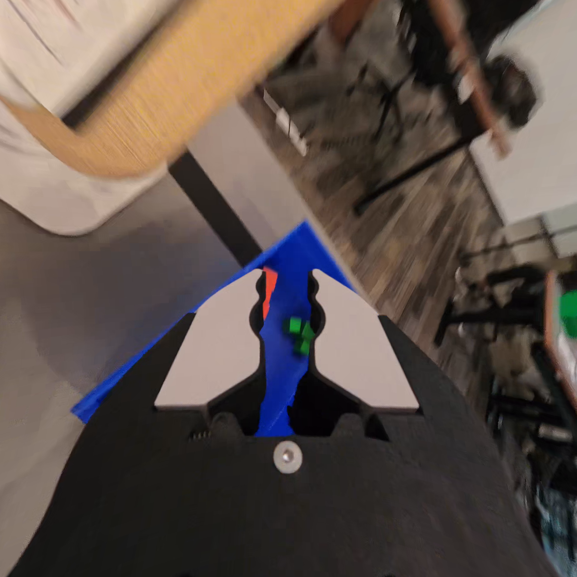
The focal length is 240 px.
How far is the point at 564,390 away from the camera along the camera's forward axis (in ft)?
5.244

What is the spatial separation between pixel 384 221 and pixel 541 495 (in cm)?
323.2

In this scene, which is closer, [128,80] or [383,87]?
[128,80]

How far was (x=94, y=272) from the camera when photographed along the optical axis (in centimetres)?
26.3

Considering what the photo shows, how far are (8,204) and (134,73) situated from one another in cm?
22.4

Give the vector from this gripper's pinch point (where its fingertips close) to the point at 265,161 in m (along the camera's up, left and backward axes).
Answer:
(0.215, 0.039, -0.280)

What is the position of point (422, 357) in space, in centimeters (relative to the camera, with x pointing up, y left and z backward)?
(-2.2, -4.3, -7.7)

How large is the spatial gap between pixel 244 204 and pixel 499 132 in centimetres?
124.2

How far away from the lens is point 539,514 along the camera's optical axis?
2409 mm

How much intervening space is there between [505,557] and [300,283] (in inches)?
13.80

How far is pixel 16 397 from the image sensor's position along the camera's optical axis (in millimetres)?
215

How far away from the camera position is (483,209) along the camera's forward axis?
3.405 metres

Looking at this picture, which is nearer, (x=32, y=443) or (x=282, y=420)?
(x=32, y=443)

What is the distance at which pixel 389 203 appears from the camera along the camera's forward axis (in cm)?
203.2

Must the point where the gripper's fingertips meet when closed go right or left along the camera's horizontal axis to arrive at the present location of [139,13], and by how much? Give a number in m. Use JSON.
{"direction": "left", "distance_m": 0.070}

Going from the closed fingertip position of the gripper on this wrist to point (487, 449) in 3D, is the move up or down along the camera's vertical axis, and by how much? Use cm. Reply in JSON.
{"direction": "down", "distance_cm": 4.5}

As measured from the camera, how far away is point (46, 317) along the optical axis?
0.235 meters

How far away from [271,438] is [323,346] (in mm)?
35

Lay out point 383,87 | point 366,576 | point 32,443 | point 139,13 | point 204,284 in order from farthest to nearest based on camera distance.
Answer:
1. point 383,87
2. point 204,284
3. point 32,443
4. point 139,13
5. point 366,576

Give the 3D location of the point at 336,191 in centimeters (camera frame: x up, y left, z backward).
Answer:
(66.8, -32.7, -166.4)

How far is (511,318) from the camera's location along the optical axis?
5.825 ft

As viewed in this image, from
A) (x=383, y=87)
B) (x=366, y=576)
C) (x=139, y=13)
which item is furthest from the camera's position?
(x=383, y=87)

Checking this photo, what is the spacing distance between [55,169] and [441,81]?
55.96 inches

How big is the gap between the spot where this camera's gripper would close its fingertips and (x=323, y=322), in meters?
0.058

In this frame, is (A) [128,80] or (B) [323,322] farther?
(A) [128,80]

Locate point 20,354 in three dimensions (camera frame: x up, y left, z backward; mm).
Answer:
(-60, 244, -221)

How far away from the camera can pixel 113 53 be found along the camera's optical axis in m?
0.119
